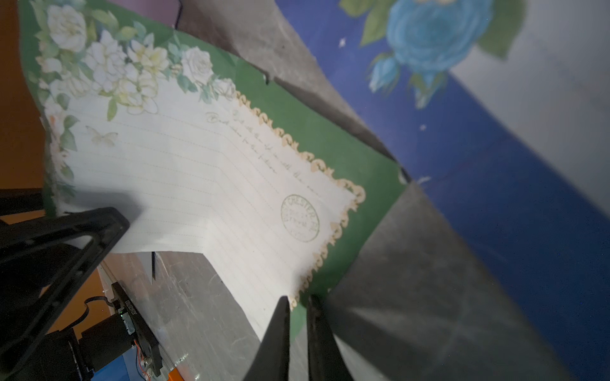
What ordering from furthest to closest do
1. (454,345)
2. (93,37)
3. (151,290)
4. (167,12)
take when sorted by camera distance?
(151,290), (167,12), (93,37), (454,345)

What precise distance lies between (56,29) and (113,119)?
0.035 m

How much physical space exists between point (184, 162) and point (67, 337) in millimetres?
435

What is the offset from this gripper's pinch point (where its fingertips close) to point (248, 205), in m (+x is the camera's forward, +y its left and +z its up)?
(0.015, 0.026, 0.041)

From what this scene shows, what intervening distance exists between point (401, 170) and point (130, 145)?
0.127 meters

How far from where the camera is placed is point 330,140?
74mm

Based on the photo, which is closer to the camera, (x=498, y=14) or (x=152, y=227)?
(x=498, y=14)

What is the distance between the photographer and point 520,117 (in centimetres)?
4.6

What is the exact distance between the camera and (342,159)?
0.241ft

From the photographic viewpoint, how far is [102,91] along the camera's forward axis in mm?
97

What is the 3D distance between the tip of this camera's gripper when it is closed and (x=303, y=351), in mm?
32

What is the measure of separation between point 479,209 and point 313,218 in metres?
0.052

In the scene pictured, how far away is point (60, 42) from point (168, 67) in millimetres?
41

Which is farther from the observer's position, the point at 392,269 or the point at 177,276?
the point at 177,276

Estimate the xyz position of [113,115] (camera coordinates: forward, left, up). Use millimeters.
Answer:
(103, 89, 32)

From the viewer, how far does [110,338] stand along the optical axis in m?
0.351

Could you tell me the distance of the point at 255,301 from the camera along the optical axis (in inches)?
5.00

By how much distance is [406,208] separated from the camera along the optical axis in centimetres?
6.5

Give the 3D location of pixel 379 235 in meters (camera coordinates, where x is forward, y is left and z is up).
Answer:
(0.072, -0.027, -0.015)

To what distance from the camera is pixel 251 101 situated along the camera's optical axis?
92mm

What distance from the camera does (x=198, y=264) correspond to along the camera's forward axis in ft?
0.546

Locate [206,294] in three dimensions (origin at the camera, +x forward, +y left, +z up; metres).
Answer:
(0.170, 0.073, -0.081)

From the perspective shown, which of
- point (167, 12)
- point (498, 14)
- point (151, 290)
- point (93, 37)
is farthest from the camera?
point (151, 290)

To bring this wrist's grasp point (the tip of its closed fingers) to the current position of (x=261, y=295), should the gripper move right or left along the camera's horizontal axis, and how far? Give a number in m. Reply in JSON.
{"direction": "left", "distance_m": 0.022}

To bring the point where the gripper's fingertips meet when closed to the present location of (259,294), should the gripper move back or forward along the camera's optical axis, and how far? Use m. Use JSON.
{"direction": "forward", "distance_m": 0.027}

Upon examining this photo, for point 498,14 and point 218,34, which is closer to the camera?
point 498,14

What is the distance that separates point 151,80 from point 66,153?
0.189 feet
